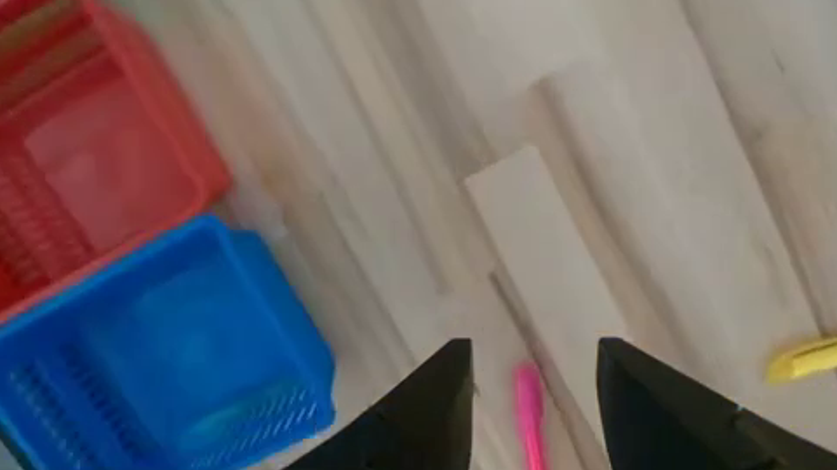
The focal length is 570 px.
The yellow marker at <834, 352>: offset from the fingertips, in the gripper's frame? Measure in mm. 174mm right, 88mm down and 170mm forward
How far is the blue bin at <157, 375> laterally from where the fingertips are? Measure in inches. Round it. 8in left
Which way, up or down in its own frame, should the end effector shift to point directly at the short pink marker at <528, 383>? Down
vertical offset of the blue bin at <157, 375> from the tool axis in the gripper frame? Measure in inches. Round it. 4in down
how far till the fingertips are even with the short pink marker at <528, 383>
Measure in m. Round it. Approximately 0.18m
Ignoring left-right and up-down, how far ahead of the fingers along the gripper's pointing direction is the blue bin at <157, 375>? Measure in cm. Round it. Approximately 19cm
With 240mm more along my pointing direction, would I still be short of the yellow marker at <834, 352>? No
